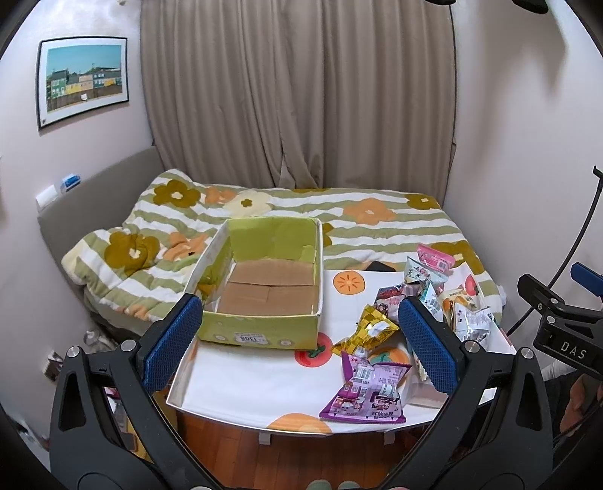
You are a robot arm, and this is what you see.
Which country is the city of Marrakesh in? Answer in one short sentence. Marrakesh is in Morocco.
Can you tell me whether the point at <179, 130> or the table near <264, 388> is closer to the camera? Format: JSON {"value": "table near <264, 388>"}
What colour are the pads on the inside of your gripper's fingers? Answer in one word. Blue
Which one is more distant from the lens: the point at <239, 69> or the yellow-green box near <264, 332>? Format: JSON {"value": "point at <239, 69>"}
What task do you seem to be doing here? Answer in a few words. Packing snack bags into a box
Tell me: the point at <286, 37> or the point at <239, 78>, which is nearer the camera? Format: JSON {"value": "point at <286, 37>"}
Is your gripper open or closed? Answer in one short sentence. My gripper is open.
